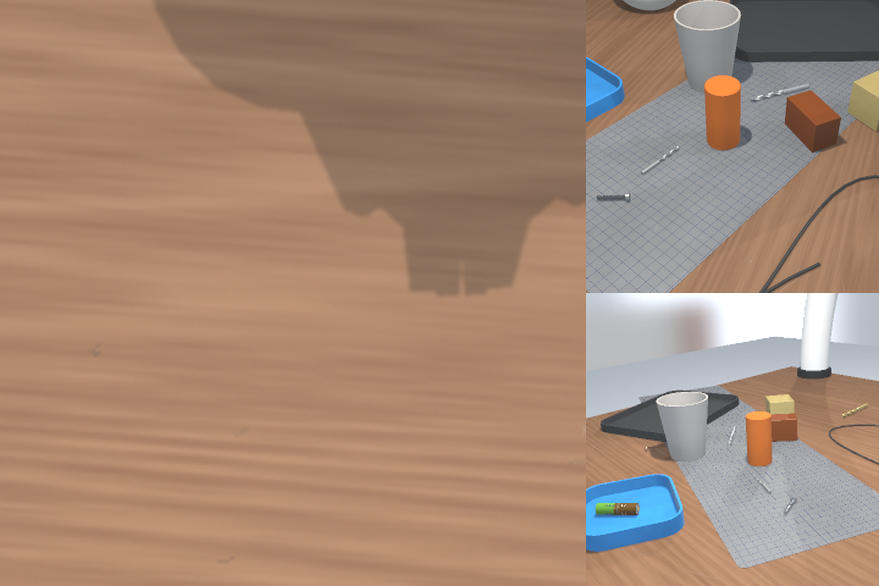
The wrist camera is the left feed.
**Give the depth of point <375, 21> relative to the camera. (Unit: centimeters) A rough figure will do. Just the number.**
24

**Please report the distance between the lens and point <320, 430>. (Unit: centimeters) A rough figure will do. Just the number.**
24

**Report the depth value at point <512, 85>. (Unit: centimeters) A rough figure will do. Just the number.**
23

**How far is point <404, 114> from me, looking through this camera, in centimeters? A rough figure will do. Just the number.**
24

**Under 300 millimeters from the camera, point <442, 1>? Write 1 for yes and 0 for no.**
1

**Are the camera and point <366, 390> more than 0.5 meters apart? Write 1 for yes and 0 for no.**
0

